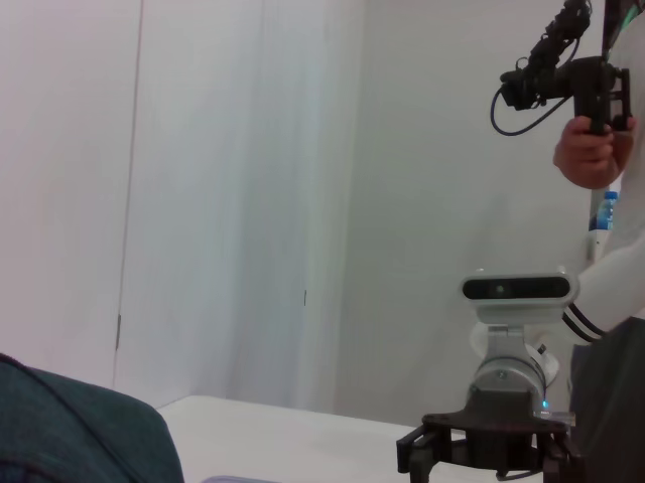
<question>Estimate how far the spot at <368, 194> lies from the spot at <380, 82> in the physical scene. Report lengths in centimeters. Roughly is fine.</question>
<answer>32 centimeters</answer>
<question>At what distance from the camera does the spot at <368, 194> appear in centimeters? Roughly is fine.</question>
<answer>176 centimeters</answer>
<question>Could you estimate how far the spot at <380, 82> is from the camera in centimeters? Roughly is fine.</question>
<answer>175 centimeters</answer>
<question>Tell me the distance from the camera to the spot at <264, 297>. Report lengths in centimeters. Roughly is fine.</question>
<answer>119 centimeters</answer>
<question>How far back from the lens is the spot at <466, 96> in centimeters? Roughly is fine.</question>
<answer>172 centimeters</answer>
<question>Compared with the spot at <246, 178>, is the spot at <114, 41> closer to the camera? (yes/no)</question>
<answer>yes</answer>
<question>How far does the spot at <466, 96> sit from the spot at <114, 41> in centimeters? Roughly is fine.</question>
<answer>122 centimeters</answer>
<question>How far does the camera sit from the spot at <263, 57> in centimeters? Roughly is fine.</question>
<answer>110 centimeters</answer>
